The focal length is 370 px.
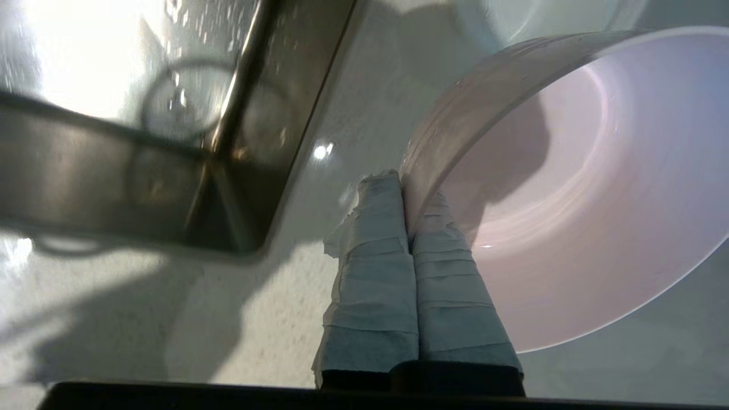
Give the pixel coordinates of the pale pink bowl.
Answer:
(570, 199)

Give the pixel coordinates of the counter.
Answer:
(216, 319)

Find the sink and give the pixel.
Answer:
(142, 188)

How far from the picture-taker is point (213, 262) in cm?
25.6
